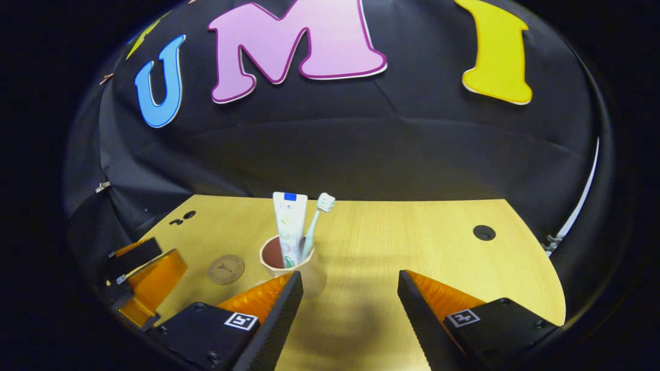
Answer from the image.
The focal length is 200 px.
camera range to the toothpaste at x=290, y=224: 24.7 cm.
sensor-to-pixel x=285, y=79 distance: 30.3 cm.
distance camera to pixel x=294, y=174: 47.4 cm.
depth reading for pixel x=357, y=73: 27.8 cm.
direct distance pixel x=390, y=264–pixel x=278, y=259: 18.5 cm.
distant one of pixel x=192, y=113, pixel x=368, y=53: Pixel x=192, y=113.
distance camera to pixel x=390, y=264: 29.1 cm.
